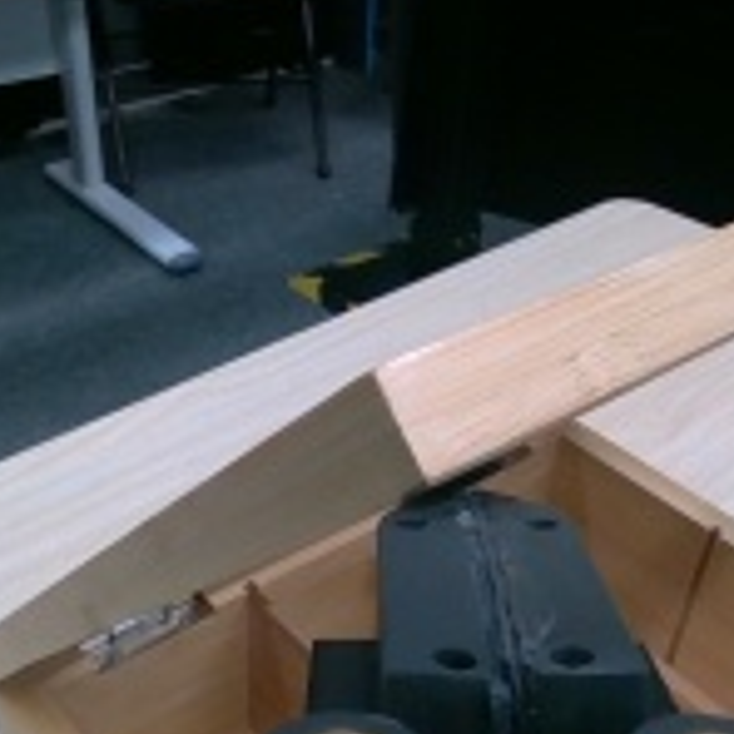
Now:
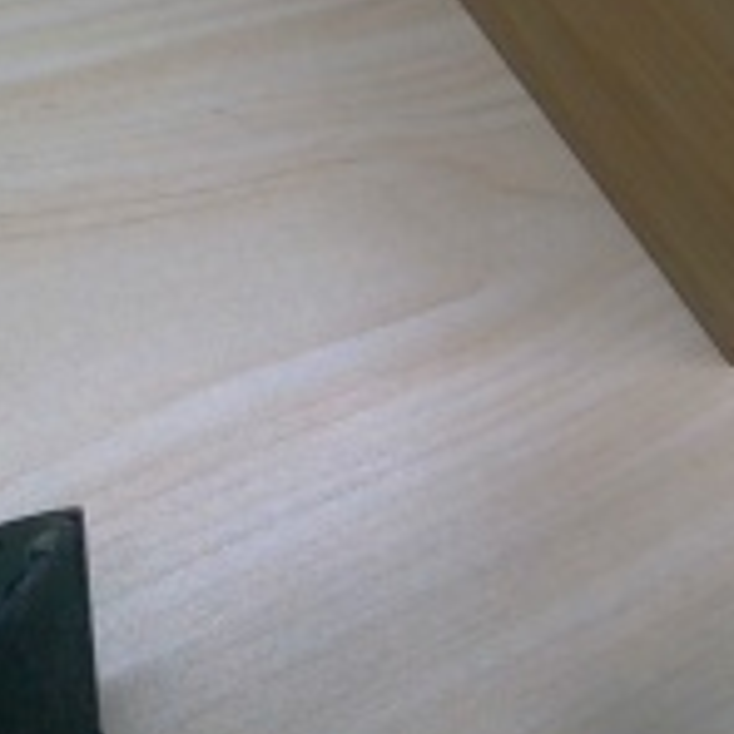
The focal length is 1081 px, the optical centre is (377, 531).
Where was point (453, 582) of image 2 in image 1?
out of view
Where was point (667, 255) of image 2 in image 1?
out of view
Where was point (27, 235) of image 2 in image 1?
out of view
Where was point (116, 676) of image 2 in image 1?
out of view
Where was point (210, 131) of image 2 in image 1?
out of view
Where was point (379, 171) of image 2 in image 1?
out of view
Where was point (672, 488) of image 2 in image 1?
out of view
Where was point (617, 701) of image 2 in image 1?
out of view
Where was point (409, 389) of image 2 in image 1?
out of view
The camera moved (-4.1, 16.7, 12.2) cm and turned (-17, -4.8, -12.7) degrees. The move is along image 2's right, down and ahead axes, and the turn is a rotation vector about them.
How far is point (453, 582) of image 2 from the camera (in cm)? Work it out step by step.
Same point in image 1: out of view, so can't triangulate
Depth by eye ≈ 11.8 cm
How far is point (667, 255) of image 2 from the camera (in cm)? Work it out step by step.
Same point in image 1: out of view, so can't triangulate
Depth by eye ≈ 14.9 cm
